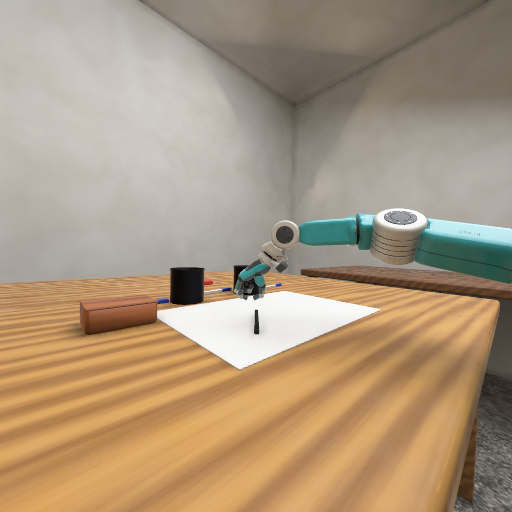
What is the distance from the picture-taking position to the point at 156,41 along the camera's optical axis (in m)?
1.98

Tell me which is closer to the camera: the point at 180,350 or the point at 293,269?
the point at 180,350

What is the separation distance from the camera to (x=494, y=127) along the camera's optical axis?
179.2 centimetres

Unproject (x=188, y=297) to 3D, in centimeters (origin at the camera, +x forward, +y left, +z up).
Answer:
(67.9, 19.5, -12.0)

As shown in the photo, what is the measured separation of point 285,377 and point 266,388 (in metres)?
0.04

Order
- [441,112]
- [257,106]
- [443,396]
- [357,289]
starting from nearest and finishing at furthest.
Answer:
[443,396] → [357,289] → [441,112] → [257,106]

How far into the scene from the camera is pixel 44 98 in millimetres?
1528

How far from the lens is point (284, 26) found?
206.6 cm

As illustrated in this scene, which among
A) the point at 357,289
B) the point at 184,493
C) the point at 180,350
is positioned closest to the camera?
the point at 184,493

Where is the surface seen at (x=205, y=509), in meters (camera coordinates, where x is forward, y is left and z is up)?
(0.149, 0.032, -0.161)

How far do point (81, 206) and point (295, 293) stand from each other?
1.68 m

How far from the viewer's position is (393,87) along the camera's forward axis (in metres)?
2.31

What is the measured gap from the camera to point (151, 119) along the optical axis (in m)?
1.98

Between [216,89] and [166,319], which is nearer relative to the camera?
[166,319]

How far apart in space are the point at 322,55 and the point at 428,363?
2992 mm

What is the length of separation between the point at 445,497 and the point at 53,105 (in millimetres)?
2344

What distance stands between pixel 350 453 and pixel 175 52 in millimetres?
2852

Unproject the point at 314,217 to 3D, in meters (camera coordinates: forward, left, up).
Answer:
(2.972, -0.740, 0.487)

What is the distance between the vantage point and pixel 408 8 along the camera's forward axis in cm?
188.8

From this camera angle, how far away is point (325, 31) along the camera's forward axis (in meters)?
2.10

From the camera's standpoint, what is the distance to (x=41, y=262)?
1548mm

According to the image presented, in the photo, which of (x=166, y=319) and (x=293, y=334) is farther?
(x=166, y=319)

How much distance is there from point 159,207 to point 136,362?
1.93m
